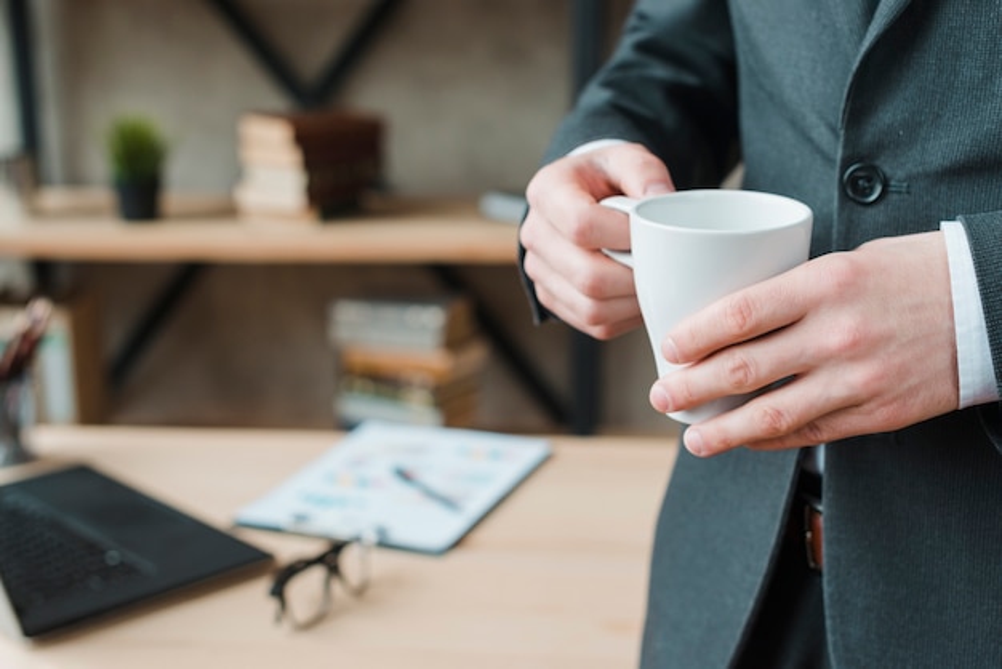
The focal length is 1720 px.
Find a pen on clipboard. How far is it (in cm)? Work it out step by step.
Location: (424, 488)
Opposite edges: (394, 468), (460, 509)
Size in pixels = √((460 − 394)² + (509 − 468)²) = 78 px
Real size ≈ 7.7 cm
Depth = focal length × real size ÷ size in pixels = 1720 × 7.7 ÷ 78 = 169.8 cm
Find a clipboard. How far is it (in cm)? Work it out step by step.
Location: (399, 485)
Opposite edges: (236, 517), (549, 453)
Size in pixels = √((549 − 236)² + (517 − 453)²) = 319 px
Real size ≈ 31.8 cm
Depth = focal length × real size ÷ size in pixels = 1720 × 31.8 ÷ 319 = 171.5 cm
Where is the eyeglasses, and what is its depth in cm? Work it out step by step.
Location: (319, 581)
Opposite edges: (276, 613), (372, 546)
Size in pixels = √((372 − 276)² + (613 − 546)²) = 117 px
Real size ≈ 10.2 cm
Depth = focal length × real size ÷ size in pixels = 1720 × 10.2 ÷ 117 = 149.9 cm
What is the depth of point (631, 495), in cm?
172.4
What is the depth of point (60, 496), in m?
1.668
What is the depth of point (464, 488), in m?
1.706
